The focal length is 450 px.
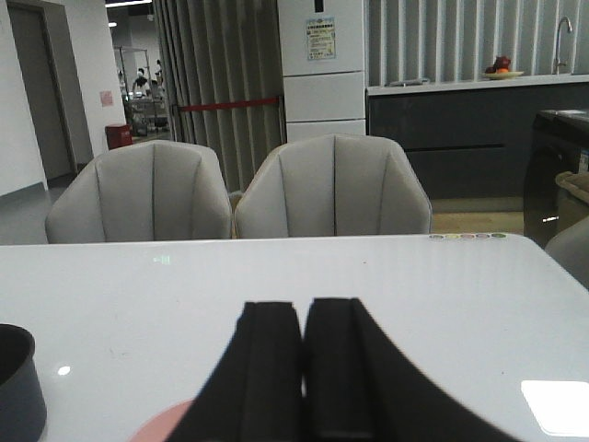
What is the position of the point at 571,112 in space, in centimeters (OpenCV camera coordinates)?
(106.7, -38.7, 177.9)

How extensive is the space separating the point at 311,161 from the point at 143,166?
1.482 feet

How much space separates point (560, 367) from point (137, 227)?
1.017 m

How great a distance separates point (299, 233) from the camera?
1157mm

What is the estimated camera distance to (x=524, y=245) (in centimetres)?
79.2

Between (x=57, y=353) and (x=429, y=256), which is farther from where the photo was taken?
(x=429, y=256)

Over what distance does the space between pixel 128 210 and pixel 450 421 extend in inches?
48.25

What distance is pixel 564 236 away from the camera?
2.504ft

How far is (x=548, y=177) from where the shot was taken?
5.665 ft

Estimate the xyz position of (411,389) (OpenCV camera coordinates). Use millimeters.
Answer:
(19, 30, 77)

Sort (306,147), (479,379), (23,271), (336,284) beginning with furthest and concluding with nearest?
(306,147) → (23,271) → (336,284) → (479,379)

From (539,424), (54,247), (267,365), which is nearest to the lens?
(267,365)

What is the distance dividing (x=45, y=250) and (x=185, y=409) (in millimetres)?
706

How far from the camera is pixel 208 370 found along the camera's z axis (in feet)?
1.710

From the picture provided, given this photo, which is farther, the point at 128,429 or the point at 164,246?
the point at 164,246

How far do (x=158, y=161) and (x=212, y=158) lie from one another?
0.484 feet

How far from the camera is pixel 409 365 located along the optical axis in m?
0.084

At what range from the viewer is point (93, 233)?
1165mm

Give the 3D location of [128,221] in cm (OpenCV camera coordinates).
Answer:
(-45.0, 2.6, 120.0)

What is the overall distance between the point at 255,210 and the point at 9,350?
677 mm

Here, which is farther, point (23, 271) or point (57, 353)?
point (23, 271)

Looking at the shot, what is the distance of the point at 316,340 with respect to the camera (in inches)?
3.92

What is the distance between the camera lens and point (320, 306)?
0.115 meters
